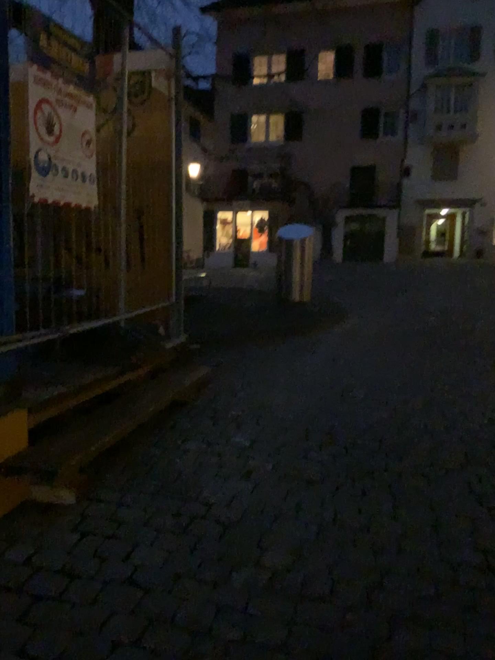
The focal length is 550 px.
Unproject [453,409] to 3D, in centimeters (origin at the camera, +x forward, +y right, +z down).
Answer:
(396, 149, 63)

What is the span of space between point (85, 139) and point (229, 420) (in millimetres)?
1897

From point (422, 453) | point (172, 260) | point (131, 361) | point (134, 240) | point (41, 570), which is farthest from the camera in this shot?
point (172, 260)

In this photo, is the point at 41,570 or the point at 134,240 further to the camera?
the point at 134,240

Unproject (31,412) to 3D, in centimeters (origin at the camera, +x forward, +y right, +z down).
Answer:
(261, -102, 43)

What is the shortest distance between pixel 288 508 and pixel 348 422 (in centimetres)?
120

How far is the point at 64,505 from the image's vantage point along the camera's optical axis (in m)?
2.45

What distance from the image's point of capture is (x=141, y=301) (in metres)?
3.85

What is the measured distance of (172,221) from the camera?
172 inches

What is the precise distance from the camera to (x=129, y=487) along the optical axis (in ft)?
8.66

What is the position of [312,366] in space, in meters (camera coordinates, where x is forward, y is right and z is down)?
(4.86, 0.58, 0.38)

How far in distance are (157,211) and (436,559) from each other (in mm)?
2970

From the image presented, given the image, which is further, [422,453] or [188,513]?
[422,453]

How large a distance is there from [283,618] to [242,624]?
0.14 meters

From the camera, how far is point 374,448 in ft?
10.7

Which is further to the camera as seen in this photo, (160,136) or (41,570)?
(160,136)

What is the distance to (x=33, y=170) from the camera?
2.56 metres

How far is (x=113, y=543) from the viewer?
219 centimetres

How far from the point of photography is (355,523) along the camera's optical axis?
2.44 metres

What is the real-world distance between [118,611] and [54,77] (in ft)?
7.71

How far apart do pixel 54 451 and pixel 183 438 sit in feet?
3.17

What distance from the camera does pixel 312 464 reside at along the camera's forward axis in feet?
9.89

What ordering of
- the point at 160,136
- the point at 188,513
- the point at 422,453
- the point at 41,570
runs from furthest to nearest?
the point at 160,136 > the point at 422,453 > the point at 188,513 > the point at 41,570
